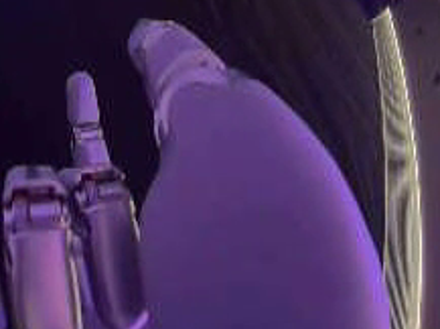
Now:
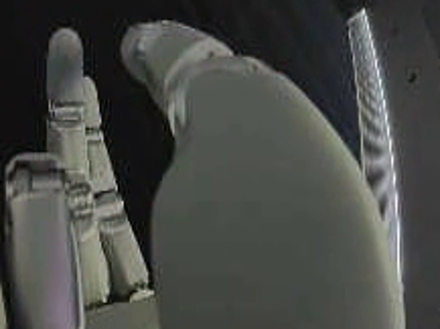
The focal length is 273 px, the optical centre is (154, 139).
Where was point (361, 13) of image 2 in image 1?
[386, 12]
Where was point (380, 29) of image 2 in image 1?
[404, 29]
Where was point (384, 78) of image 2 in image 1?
[408, 78]
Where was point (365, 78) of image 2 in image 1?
[390, 78]
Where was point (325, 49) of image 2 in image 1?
[349, 49]
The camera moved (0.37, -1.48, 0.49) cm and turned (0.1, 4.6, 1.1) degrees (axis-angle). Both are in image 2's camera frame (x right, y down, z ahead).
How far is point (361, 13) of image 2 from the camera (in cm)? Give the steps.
Same point in image 1: (386, 12)
Lens distortion: too large to triangulate
Estimated depth ≈ 224.2 cm
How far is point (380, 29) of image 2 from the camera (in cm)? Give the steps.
Same point in image 1: (404, 29)
Lens distortion: too large to triangulate
Estimated depth ≈ 199.4 cm
